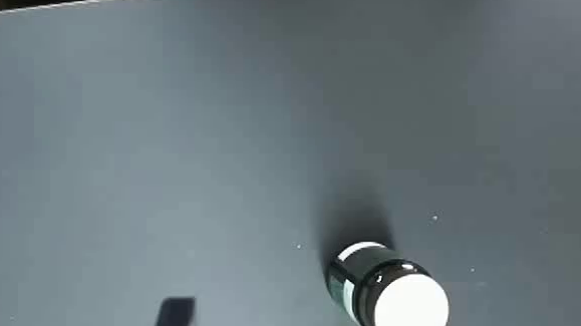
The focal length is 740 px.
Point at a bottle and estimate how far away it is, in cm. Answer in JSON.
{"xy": [384, 292], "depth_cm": 51.0}
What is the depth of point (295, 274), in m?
0.618
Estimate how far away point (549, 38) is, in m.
0.621
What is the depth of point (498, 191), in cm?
63.8
